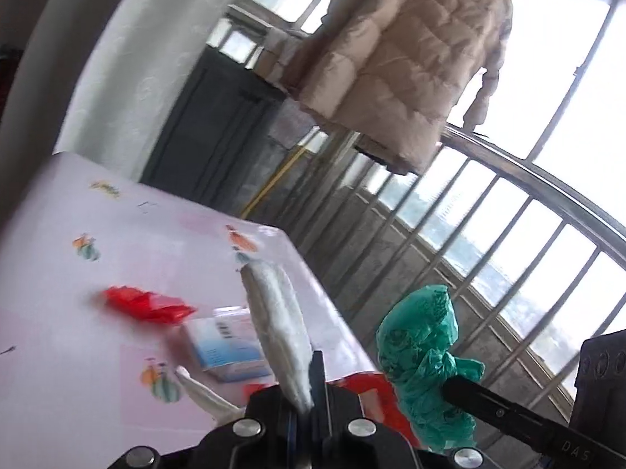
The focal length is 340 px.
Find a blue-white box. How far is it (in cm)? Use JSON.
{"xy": [226, 348], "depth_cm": 35.3}
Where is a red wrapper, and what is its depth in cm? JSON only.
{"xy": [148, 306], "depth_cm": 34.5}
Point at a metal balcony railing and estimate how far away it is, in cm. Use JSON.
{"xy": [596, 220], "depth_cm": 67.2}
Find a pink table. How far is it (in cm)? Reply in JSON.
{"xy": [43, 314], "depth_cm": 26.2}
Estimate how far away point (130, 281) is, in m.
0.39
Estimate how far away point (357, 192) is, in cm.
155.7
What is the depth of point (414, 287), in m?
1.19
